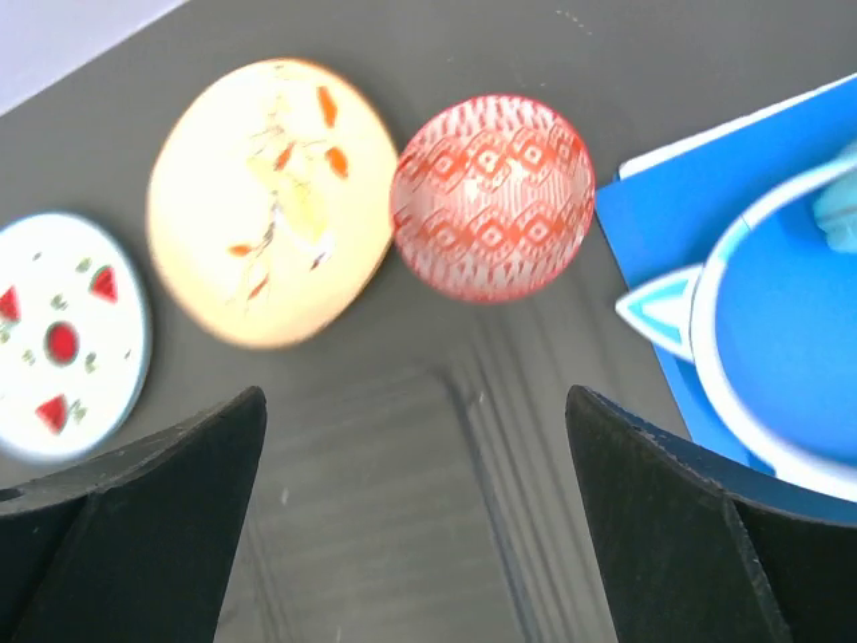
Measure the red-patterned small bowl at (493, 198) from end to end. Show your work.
Physical size ≈ 11.8 cm
Edge pixels: (493, 95), (493, 302)
Apparent size = 302 − 95 = 207 px
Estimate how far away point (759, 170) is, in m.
0.307
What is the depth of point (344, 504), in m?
0.379
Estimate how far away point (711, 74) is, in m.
0.318
